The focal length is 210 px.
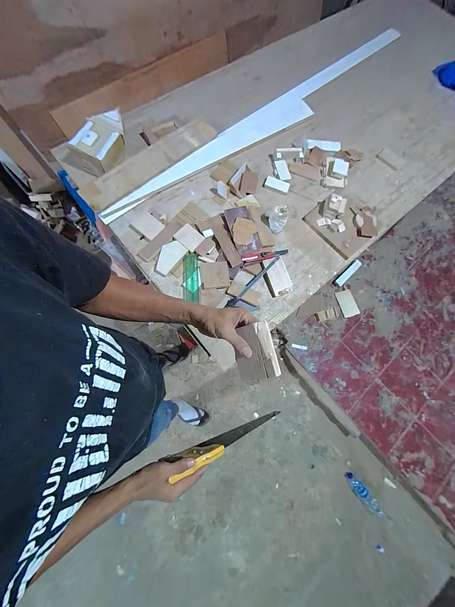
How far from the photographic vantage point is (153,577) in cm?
107.0

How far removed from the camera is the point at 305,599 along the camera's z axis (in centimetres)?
108.2

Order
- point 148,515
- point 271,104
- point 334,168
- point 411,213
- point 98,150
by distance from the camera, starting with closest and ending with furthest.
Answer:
point 98,150 < point 334,168 < point 271,104 < point 148,515 < point 411,213

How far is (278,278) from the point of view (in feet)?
2.595

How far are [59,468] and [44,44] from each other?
1.659m

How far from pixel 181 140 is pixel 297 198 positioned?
1.730 feet

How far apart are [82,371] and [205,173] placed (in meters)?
0.893

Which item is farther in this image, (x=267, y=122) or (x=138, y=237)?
(x=267, y=122)

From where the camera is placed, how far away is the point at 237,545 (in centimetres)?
115.5

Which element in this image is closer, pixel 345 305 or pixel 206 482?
pixel 206 482

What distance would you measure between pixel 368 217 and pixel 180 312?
0.885 meters

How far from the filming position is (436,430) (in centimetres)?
122.8

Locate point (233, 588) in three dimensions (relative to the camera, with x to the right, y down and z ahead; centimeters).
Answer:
(3.3, 147.2, 109.8)

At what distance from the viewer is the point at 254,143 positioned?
929 millimetres

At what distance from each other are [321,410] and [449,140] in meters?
1.569

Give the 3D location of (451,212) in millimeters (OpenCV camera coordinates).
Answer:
(1707, -692, 1620)

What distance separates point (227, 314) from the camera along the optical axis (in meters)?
0.389

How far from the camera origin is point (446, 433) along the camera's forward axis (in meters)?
1.230

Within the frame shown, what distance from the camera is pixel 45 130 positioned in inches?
40.64

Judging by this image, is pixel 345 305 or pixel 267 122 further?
pixel 345 305

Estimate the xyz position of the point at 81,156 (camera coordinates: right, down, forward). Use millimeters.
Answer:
(-530, -534, 772)

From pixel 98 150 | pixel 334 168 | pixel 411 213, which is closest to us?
pixel 98 150

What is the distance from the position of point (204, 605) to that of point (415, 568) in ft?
3.605
